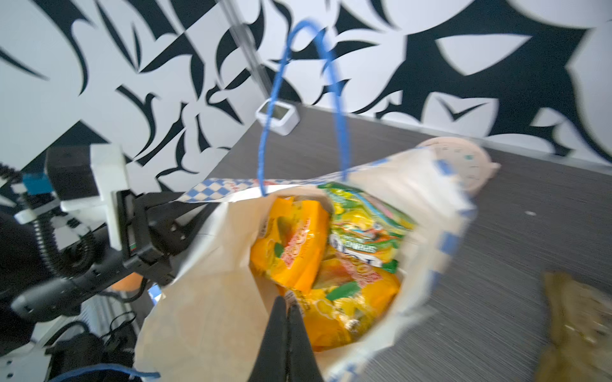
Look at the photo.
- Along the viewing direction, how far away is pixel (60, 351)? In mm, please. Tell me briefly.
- Somewhere near 348mm.
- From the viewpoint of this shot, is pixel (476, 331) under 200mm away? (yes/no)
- no
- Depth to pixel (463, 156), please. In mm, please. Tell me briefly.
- 394mm or so.
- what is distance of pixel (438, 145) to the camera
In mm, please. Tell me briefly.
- Depth: 422mm.
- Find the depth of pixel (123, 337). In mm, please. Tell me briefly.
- Roughly 449mm.
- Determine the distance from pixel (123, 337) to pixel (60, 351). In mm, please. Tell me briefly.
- Somewhere around 112mm.
